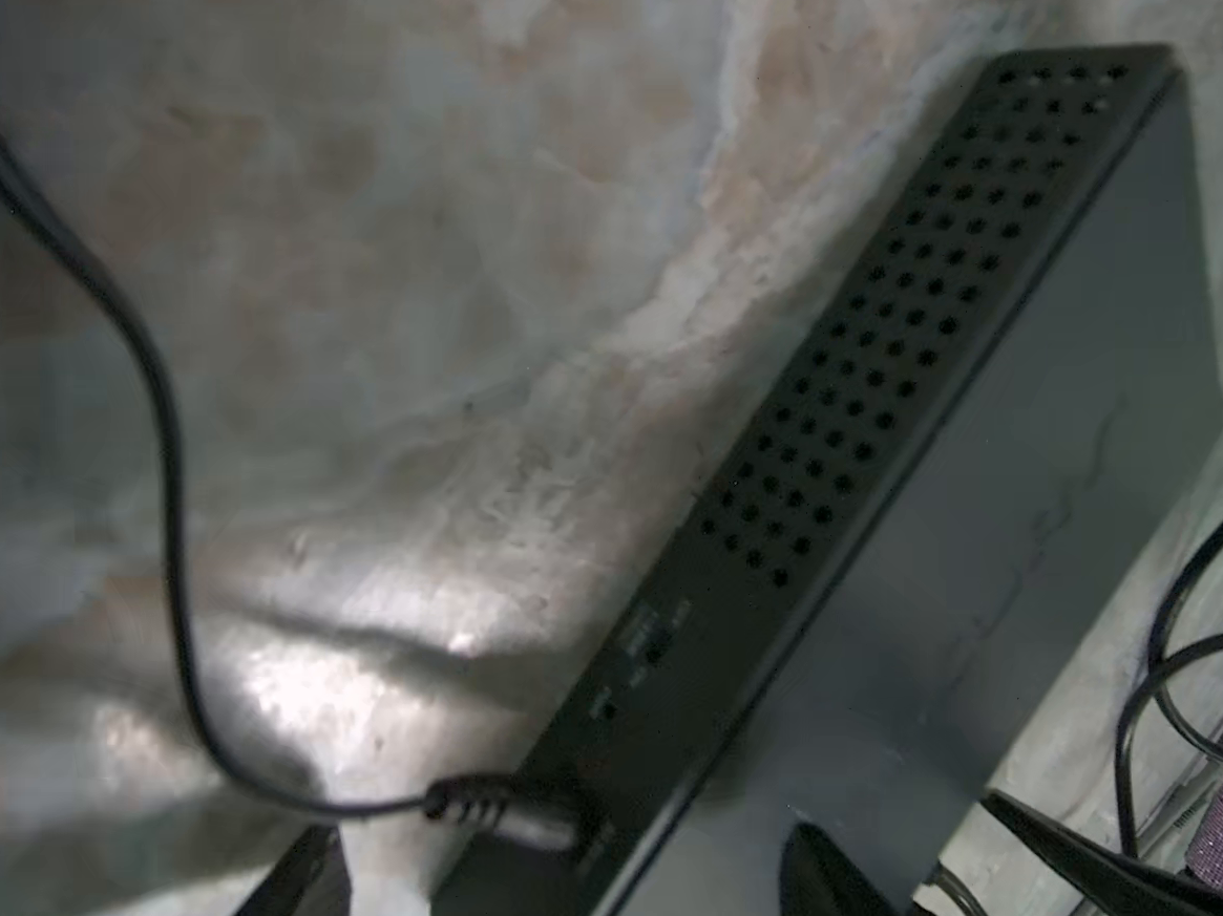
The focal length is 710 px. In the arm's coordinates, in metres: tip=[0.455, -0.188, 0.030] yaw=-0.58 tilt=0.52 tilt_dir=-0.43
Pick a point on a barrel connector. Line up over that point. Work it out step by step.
Barrel connector: at (497, 812)
Going straight down, the gripper lands at: (545, 841)
Error right in the picture ≈ -0.006 m
Error up in the picture ≈ 0.006 m
Picture right, in the arm's axes = (cos(yaw), sin(yaw)) = (cos(-0.58), sin(-0.58)) = (0.836, -0.548)
Picture up, in the arm's axes = (-sin(yaw), cos(yaw)) = (0.548, 0.836)
Move = error right × picture right + error up × picture up = -0.006 × (0.836, -0.548) + 0.006 × (0.548, 0.836) = (-0.002, 0.008) m
Goal = tip + move = (0.455, -0.188) + (-0.002, 0.008) = (0.453, -0.180) m
Length of the move = √((-0.002)² + 0.008²) = 0.008 m
Lined up before the move (within 0.02 m)? 0.008 < 0.02, so yes
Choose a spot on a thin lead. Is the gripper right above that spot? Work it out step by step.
Thin lead: at (164, 413)
Going straight down, the gripper lands at: (545, 841)
Error right in the picture ≈ -0.034 m
Error up in the picture ≈ 0.059 m
Picture right, in the arm's axes = (cos(yaw), sin(yaw)) = (cos(-0.58), sin(-0.58)) = (0.836, -0.548)
Picture up, in the arm's axes = (-sin(yaw), cos(yaw)) = (0.548, 0.836)
Move = error right × picture right + error up × picture up = -0.034 × (0.836, -0.548) + 0.059 × (0.548, 0.836) = (0.004, 0.068) m
Goal = tip + move = (0.455, -0.188) + (0.004, 0.068) = (0.459, -0.120) m
Length of the move = √(0.004² + 0.068²) = 0.068 m
Lined up (within 0.02 m)? 0.068 ≥ 0.02, so no
